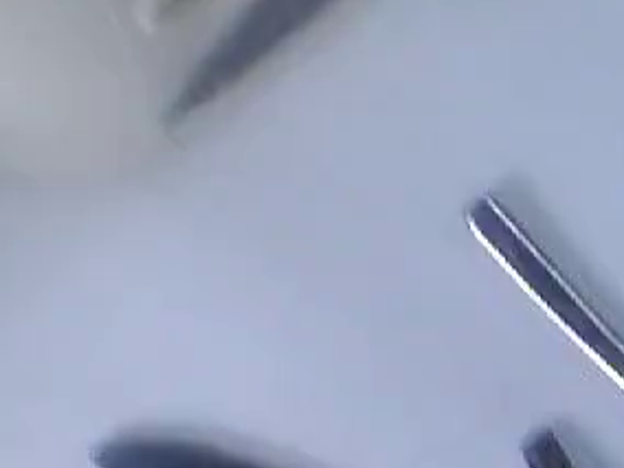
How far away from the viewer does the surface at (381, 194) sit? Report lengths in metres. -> ~0.276 m
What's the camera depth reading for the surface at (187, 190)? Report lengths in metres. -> ~0.274 m
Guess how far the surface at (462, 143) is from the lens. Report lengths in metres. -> ~0.281 m
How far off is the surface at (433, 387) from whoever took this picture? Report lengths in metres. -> ~0.264 m
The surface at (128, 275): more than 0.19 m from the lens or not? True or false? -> true
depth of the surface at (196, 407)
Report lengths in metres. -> ~0.260 m
